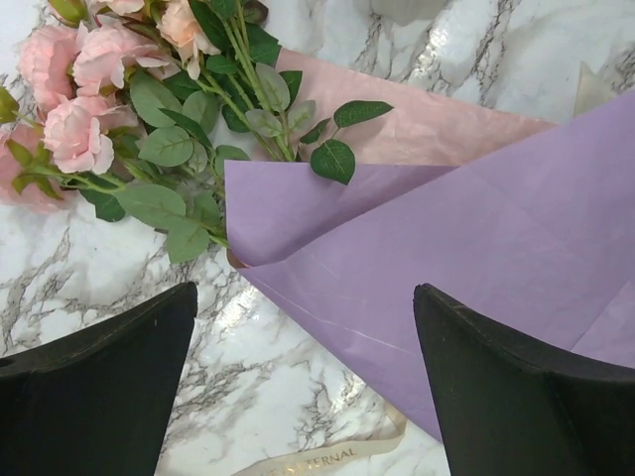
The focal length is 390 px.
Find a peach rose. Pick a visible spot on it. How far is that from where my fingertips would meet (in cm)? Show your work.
Where the fingertips would meet: at (303, 291), depth ≈ 14.9 cm
Peach rose: at (77, 124), depth ≈ 29.1 cm
Ahead = object depth - fingertip depth = 29.1 - 14.9 = 14.2 cm
Right of the fingertips ≈ -17.7 cm
Down from the fingertips ≈ -10.8 cm
Distance = sqrt(ahead^2 + right^2 + down^2) = sqrt(14.2^2 + (-17.7)^2 + (-10.8)^2) = 25.1 cm
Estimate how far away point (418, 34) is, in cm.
32.7
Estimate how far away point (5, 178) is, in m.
0.30
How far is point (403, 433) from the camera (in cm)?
36.9
